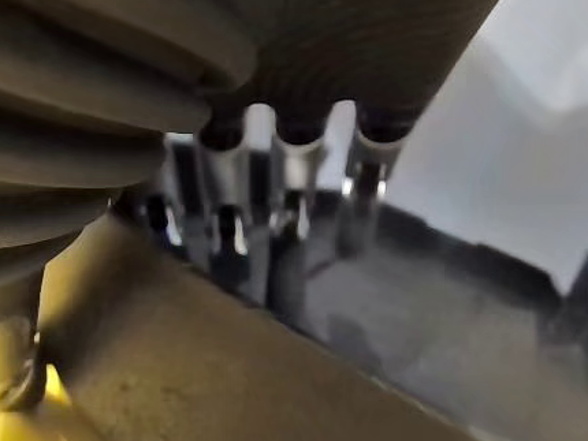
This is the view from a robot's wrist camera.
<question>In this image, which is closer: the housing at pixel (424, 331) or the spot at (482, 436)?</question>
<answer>The spot at (482, 436)</answer>
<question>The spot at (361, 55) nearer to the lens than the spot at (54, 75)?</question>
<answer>No</answer>
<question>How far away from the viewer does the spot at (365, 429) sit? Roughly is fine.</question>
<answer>~0.07m</answer>
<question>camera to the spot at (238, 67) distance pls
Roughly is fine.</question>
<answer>~0.07m</answer>
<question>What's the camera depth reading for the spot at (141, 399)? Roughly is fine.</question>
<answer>~0.08m</answer>
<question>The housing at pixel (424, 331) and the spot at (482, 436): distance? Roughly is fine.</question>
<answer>~0.05m</answer>
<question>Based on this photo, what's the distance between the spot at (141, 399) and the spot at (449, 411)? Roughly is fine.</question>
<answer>~0.06m</answer>
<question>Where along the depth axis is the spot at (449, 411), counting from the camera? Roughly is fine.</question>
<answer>~0.07m</answer>
